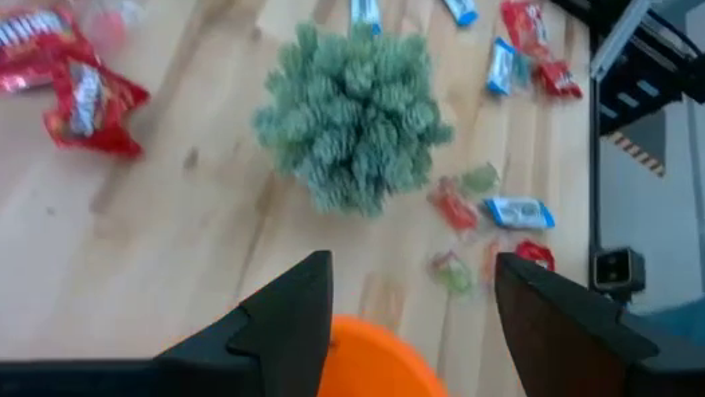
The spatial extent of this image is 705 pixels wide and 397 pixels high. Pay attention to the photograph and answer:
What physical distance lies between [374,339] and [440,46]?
402 millimetres

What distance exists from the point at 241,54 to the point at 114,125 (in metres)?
0.137

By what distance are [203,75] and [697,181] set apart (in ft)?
9.040

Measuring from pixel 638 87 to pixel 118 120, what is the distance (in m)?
0.810

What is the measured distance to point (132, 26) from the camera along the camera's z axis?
0.375 metres

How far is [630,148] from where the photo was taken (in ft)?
6.871

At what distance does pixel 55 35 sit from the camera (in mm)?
331

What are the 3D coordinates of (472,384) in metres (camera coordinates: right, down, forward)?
(0.110, 0.171, 0.394)

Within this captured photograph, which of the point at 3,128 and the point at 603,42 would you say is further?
the point at 603,42

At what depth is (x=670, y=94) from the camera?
73.8 cm

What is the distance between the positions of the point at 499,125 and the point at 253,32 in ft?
0.979

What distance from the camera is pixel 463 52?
53.4cm

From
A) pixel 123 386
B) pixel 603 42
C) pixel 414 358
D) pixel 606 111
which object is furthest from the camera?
pixel 606 111

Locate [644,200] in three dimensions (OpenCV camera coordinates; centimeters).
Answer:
(140.6, 1.0, 200.5)

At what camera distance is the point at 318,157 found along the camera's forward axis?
287mm

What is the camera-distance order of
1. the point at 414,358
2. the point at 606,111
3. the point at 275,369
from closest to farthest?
1. the point at 275,369
2. the point at 414,358
3. the point at 606,111

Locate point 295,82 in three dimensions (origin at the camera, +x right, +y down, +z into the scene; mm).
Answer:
(-39, -80, 300)

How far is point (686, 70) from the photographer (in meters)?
0.730

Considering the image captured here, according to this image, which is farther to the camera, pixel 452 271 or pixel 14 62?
pixel 452 271

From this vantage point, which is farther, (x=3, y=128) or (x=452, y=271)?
(x=452, y=271)

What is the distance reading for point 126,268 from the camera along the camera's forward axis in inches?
12.48

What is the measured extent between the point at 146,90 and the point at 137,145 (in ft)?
0.169

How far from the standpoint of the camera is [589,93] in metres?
0.619
